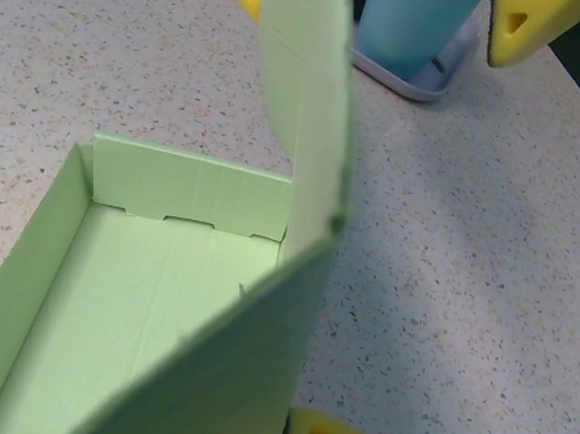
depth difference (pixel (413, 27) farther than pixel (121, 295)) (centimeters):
18.0
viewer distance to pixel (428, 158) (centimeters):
38.4
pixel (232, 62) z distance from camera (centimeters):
36.5
